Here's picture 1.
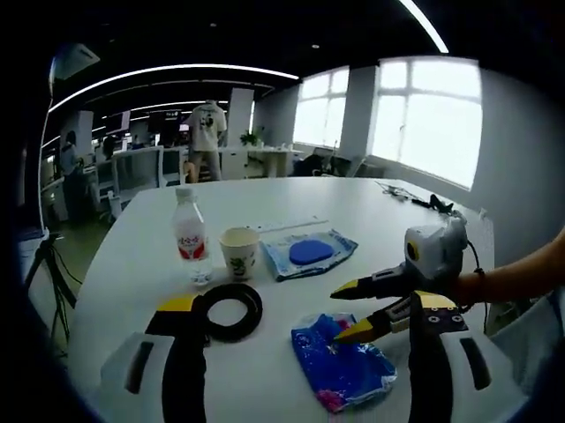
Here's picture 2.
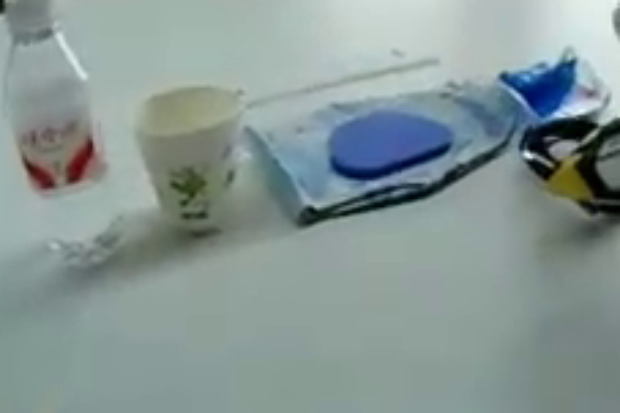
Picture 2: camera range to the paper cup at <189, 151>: 333 mm
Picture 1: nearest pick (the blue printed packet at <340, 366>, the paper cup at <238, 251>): the blue printed packet
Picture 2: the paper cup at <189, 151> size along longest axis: 94 mm
